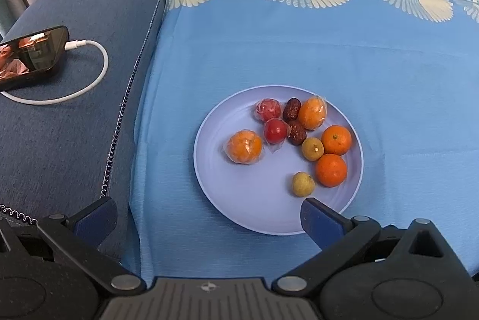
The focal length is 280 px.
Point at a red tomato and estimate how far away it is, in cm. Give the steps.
Position in the image: (275, 131)
Edge pixels: (276, 118), (276, 144)
Apparent span = 144 − 118 = 26 px
Actual span ≈ 3.0 cm
Distance from the camera = focal length × actual span / apparent span = 280 × 3.0 / 26 = 32.3 cm
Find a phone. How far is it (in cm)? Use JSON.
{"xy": [8, 64], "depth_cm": 22.9}
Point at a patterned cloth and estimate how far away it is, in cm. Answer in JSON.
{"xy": [371, 48], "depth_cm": 41.6}
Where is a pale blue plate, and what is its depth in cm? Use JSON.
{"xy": [238, 204], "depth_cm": 29.6}
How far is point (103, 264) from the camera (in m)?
0.066
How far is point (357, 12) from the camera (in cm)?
47.3
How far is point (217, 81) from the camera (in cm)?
40.9
